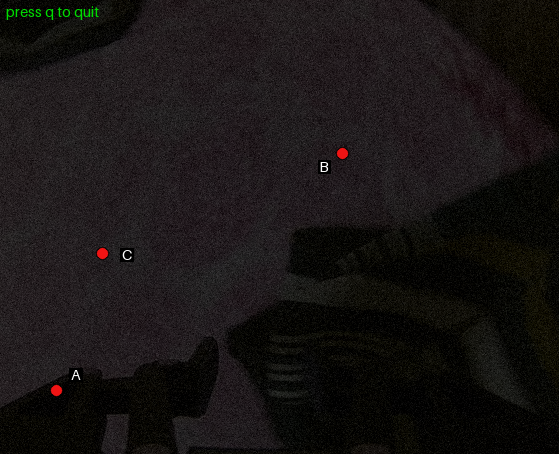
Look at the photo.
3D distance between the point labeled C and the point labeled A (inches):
10
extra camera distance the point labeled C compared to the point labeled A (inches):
9
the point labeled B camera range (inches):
12
